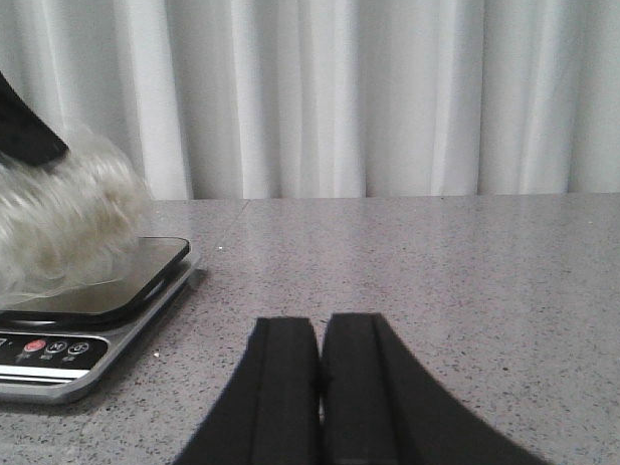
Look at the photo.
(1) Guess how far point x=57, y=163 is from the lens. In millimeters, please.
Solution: 340 millimeters
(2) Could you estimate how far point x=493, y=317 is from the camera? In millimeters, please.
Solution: 391 millimeters
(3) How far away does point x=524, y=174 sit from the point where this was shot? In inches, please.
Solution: 27.7 inches
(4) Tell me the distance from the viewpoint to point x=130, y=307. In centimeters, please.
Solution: 35.5 centimeters
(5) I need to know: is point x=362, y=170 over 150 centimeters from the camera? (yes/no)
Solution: no
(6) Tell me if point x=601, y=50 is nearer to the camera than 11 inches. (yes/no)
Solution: no
